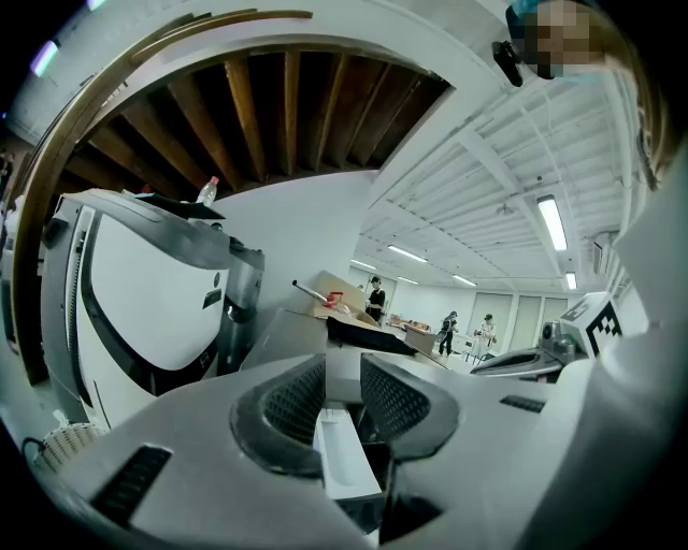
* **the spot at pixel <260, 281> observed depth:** 46.2in
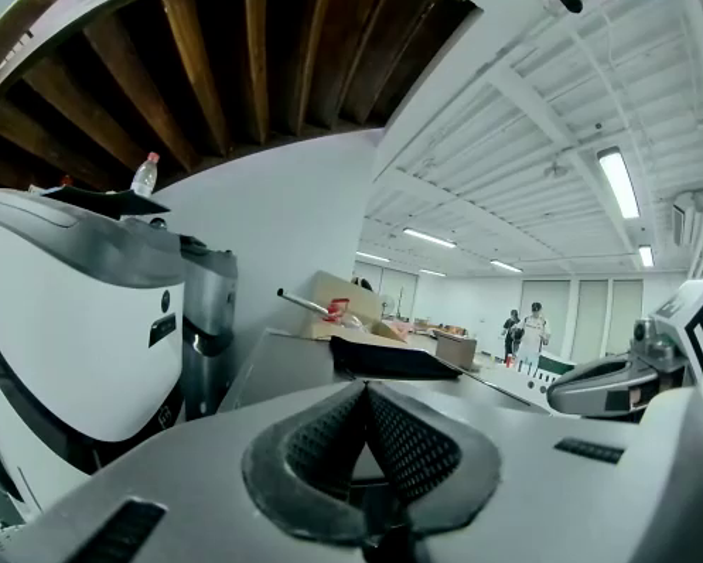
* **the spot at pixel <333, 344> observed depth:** 24.6in
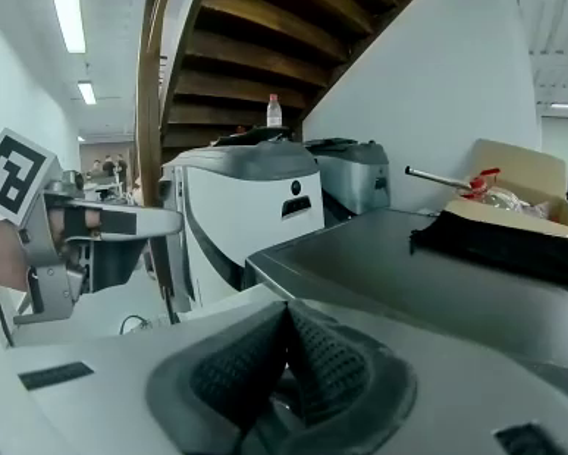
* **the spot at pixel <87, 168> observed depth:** 164.2in
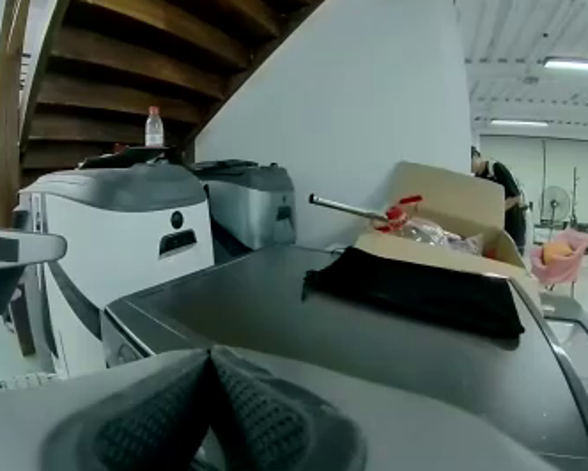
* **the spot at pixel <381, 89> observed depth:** 53.7in
